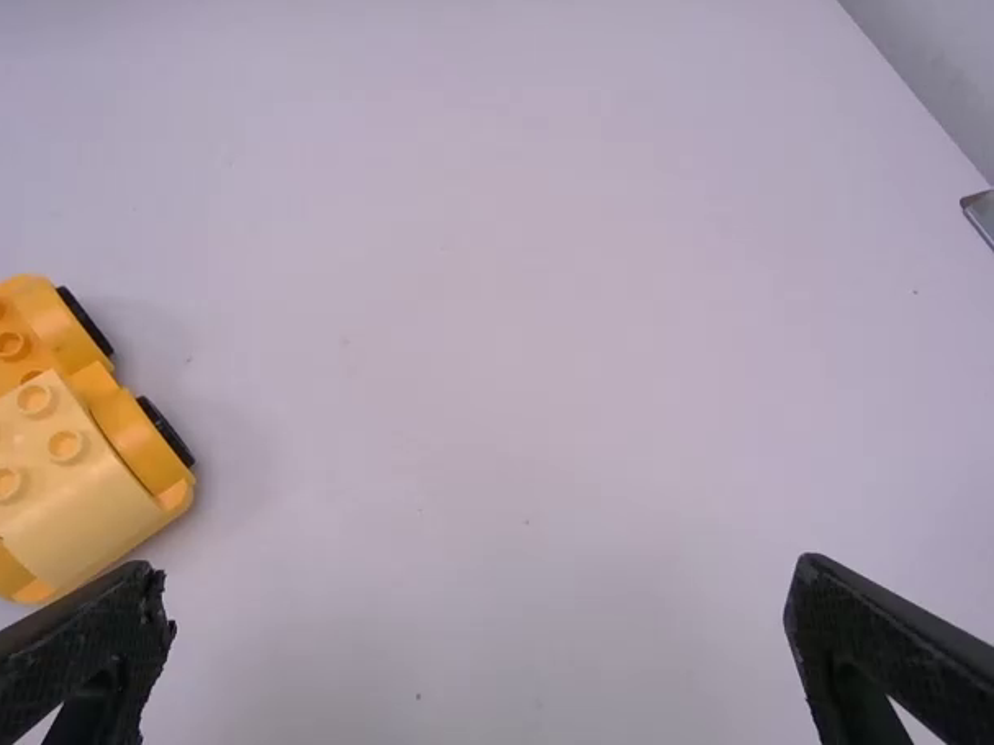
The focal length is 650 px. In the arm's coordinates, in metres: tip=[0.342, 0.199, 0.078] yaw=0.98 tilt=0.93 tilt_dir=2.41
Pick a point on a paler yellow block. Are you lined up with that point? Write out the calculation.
Paler yellow block: pixel (69, 475)
Where the gripper would land if it went straight down: (411, 640)
Offset right in the image: about -0.094 m
Offset up in the image: about 0.037 m
Image right, in the arm's axes = (cos(yaw), sin(yaw)) = (cos(0.98), sin(0.98)) = (0.557, 0.830)
Image up, in the arm's axes = (-sin(yaw), cos(yaw)) = (-0.830, 0.557)
Move = offset right * image right + offset up * image up = -0.094 * (0.557, 0.830) + 0.037 * (-0.830, 0.557) = (-0.083, -0.057) m
Target = tip + move = (0.342, 0.199) + (-0.083, -0.057) = (0.259, 0.142) m
Length of the move = sqrt((-0.083)^2 + (-0.057)^2) = 0.101 m
Lined up (within 0.02 m)? 0.101 >= 0.02, so no
